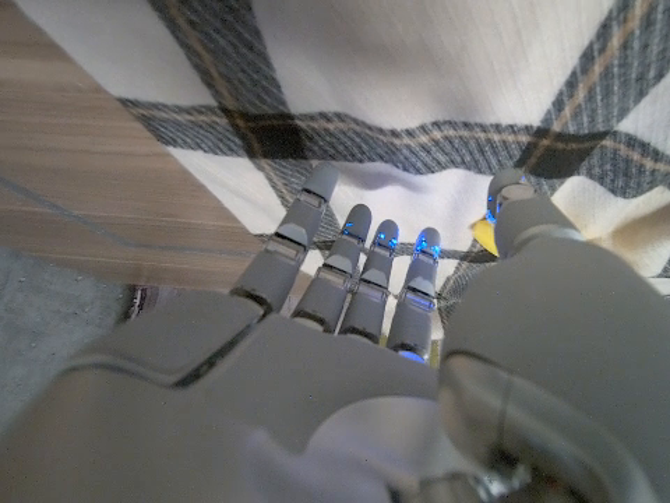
* **nearer of the point at (85, 113) and the point at (268, 91):** The point at (268, 91)
* **the point at (16, 261) depth from viewpoint:** 56.4cm
* **the point at (155, 127) depth from viewpoint:** 20.4cm
* **camera depth of the point at (219, 21):** 13.3cm
* **nearer item, the point at (62, 154) vs the point at (112, 221):** The point at (62, 154)
* **real distance the point at (155, 127) to the point at (85, 113):** 3.9cm
* **the point at (268, 91) → the point at (219, 21) length:** 3.2cm
